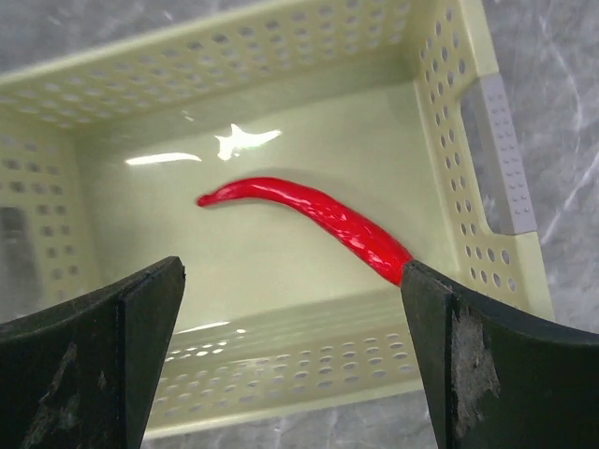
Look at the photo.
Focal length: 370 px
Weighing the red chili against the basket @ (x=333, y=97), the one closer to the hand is the red chili.
